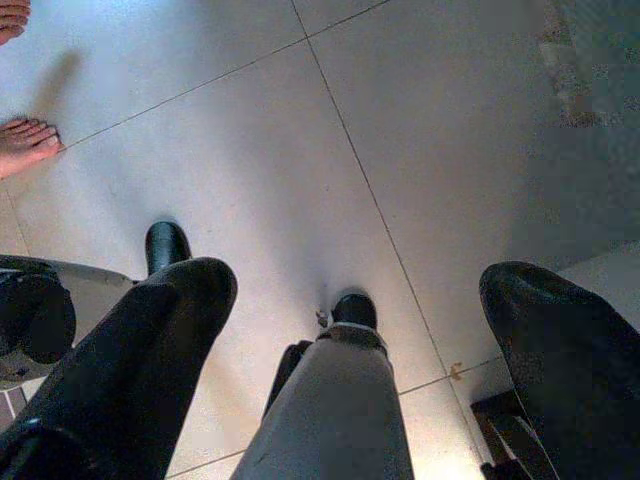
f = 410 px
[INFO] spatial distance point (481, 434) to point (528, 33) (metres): 0.618
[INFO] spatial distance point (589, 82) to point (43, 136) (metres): 0.868
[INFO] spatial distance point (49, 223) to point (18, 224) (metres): 0.057
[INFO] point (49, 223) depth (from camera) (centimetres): 68.7
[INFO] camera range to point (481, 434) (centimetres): 62.0
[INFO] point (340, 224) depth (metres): 0.637
